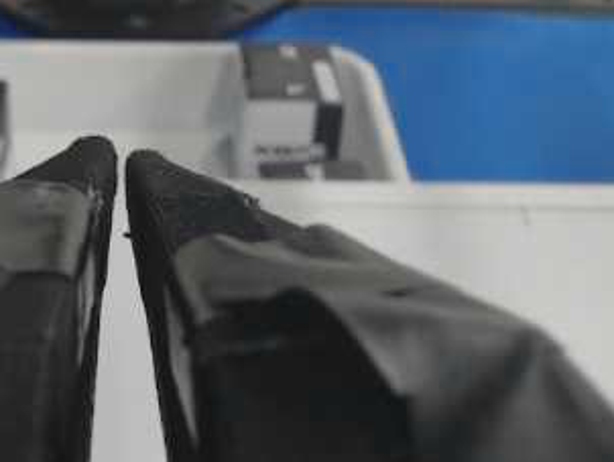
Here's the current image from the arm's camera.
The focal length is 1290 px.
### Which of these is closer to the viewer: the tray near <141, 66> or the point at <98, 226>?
The point at <98, 226>.

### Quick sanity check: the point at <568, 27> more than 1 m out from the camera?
No.

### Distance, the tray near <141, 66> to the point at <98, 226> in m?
0.516 m.

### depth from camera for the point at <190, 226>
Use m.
0.094 m.

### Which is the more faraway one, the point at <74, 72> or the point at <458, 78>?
The point at <458, 78>.

